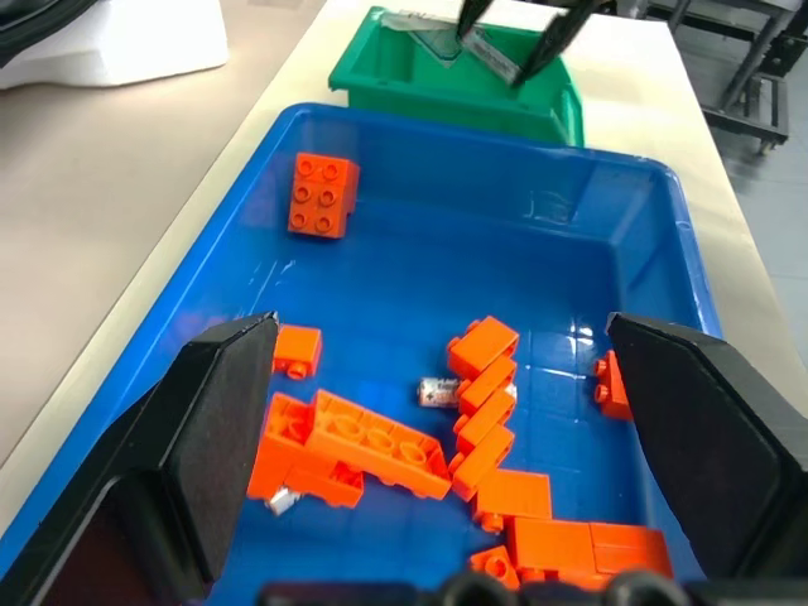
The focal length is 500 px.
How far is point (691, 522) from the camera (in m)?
0.073
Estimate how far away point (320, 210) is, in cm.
28.3
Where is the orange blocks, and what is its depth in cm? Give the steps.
Position in the image: (366, 441)
Endpoints: (312, 419), (450, 477)
Size in pixels = √((450 − 312)² + (477 − 419)²) = 150 px
Physical size ≈ 6.0 cm
Depth = focal length × physical size ÷ size in pixels = 500 × 6.0 ÷ 150 = 20.0 cm
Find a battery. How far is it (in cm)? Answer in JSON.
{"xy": [441, 390], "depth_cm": 22.7}
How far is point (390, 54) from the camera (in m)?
0.368
